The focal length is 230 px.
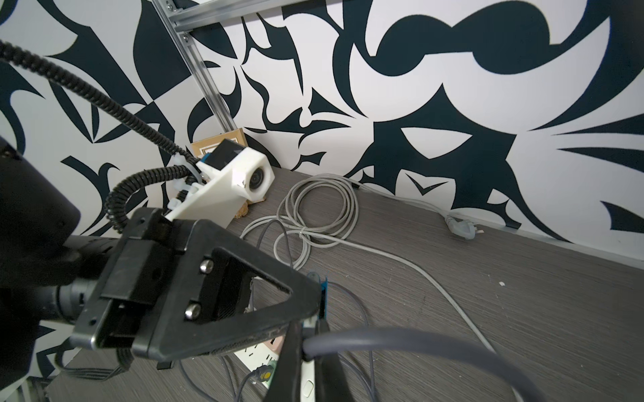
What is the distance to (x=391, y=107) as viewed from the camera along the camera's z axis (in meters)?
0.427

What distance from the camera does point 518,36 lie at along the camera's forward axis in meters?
0.279

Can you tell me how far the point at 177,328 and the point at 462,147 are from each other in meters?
0.475

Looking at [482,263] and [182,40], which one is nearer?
[482,263]

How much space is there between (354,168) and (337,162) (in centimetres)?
4.8

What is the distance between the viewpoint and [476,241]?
0.434 m

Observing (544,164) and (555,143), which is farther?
(544,164)

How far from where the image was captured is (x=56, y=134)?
44.4 cm

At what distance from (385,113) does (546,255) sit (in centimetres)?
36.7

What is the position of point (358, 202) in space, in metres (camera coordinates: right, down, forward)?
(0.121, -0.001, 0.565)

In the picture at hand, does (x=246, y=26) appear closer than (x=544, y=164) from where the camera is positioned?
No

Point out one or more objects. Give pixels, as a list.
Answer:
- grey cable [401,339]

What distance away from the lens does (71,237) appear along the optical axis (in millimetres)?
151

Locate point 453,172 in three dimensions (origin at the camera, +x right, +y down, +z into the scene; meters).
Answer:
(0.286, -0.056, 0.447)

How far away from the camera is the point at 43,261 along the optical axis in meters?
0.123

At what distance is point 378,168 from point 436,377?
1.261ft

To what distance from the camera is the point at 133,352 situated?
10.5 cm

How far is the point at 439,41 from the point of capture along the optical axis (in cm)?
32.2
